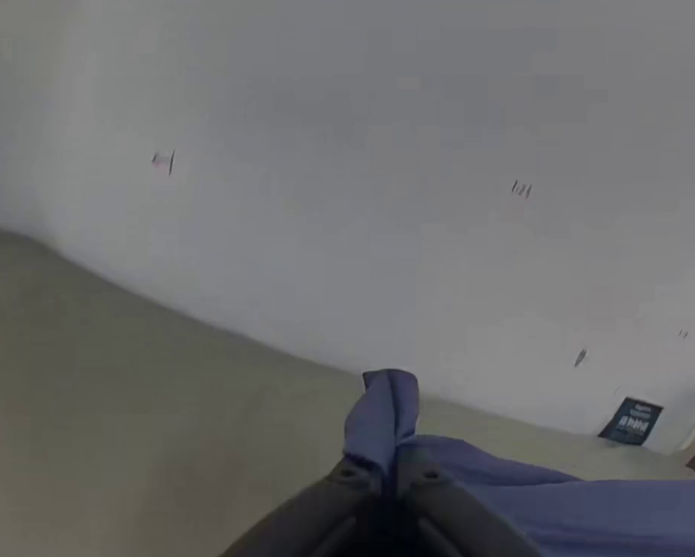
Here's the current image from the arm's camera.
Find out if pixel <332, 439> is farther than 150 centimetres from the camera
=> no
What depth does the camera see pixel <473, 66> at? Give it in cm.
=> Pixel <473, 66> sits about 65.4 centimetres away.
Which is nearer to the camera, would you say: pixel <251, 513> or pixel <544, 184>?
=> It looks like pixel <251, 513> is nearer.
